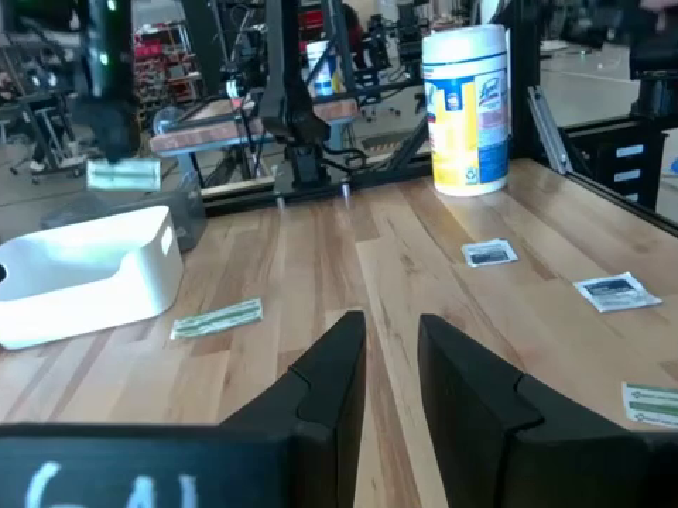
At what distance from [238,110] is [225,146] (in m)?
0.150

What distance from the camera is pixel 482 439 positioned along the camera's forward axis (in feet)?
0.221

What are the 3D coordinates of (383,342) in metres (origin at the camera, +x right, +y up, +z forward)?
(0.038, -0.074, 0.384)

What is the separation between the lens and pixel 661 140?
74.2cm

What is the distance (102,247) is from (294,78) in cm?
35.4

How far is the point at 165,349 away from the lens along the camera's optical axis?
0.436m

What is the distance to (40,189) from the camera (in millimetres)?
4323

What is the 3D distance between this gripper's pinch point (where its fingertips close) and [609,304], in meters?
0.336

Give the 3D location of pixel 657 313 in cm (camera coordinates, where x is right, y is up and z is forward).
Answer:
(25.0, -4.7, 34.6)

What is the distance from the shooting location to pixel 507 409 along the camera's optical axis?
0.063 metres

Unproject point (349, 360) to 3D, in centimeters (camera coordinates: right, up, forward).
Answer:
(0.2, -1.8, 7.8)

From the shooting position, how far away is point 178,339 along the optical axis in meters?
0.447

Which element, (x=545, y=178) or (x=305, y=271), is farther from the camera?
(x=545, y=178)

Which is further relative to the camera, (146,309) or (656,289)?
(146,309)

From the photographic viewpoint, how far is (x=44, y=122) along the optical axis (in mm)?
4841

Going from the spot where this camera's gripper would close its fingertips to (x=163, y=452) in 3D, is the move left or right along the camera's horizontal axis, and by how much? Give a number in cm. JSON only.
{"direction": "left", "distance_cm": 2.8}

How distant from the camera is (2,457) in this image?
3.5cm

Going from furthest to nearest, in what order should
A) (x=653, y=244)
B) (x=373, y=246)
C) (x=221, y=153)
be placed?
1. (x=221, y=153)
2. (x=373, y=246)
3. (x=653, y=244)

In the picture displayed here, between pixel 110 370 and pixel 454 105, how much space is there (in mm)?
492

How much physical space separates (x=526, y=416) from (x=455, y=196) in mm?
609

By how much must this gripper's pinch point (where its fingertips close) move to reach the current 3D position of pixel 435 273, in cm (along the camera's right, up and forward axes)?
(8.6, 0.1, 36.0)

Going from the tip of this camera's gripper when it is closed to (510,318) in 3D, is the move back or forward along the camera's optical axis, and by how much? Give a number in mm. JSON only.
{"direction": "forward", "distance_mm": 269}

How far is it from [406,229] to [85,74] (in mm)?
406

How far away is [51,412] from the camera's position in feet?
1.257

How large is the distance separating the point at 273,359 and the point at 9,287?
1.117ft

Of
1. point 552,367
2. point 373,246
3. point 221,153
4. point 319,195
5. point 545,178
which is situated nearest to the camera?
point 552,367

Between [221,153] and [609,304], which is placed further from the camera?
[221,153]
